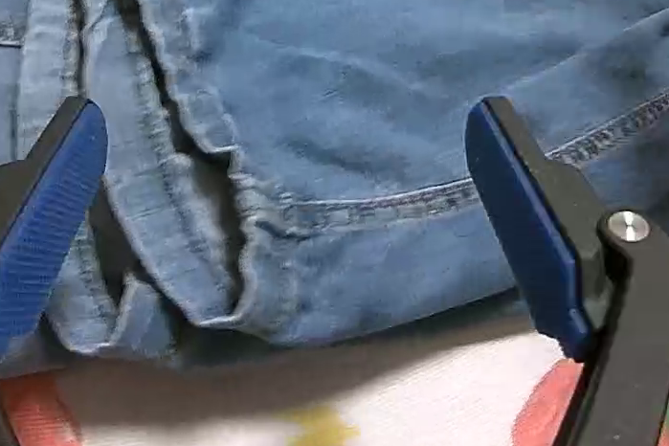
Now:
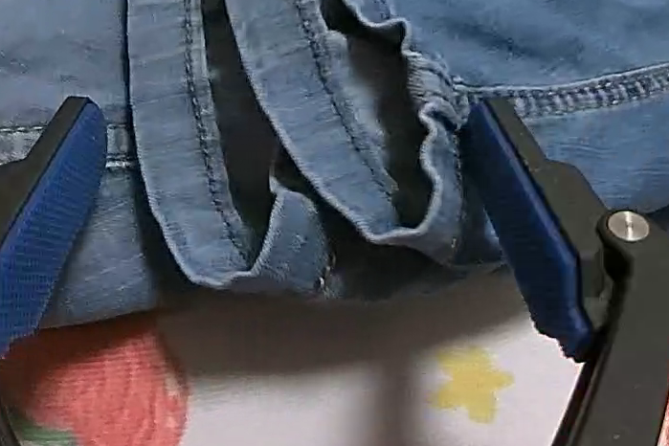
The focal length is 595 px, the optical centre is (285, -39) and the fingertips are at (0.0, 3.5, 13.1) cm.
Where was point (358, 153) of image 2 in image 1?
[197, 253]
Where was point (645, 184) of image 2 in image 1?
[463, 282]
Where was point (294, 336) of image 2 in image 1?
[164, 393]
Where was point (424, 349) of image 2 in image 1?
[273, 407]
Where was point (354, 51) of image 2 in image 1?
[198, 170]
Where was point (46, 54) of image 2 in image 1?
out of view
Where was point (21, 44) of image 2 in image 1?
out of view
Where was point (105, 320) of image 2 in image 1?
[14, 378]
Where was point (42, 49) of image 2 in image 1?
out of view
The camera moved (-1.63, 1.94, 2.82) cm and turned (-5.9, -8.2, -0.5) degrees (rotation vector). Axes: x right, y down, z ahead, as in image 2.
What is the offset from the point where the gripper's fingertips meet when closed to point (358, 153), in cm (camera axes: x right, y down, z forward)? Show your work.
In image 1: (197, 253)
Lens distortion: too large to triangulate
Depth by eye ≈ 10.5 cm
Right of the camera = (x - centre x) · depth / focal length = (358 - 285) · 10.5 / 595 = 1.3 cm
Down from the camera = (y - centre y) · depth / focal length = (153 - (-39)) · 10.5 / 595 = 3.4 cm
From the fingertips = (right, down, depth) - fingertips = (1.3, 3.4, 10.5) - (0.0, 3.5, 13.1) = (1.3, -0.1, -2.6) cm
Between the fingers? yes
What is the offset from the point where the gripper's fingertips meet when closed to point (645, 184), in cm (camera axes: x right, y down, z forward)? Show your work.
In image 1: (463, 282)
Lens distortion: too large to triangulate
Depth by eye ≈ 11.3 cm
Right of the camera ≈ 8.4 cm
Down from the camera ≈ 5.2 cm
From the fingertips = (right, down, depth) - fingertips = (8.4, 5.2, 11.3) - (0.0, 3.5, 13.1) = (8.4, 1.7, -1.8) cm
Between the fingers? no
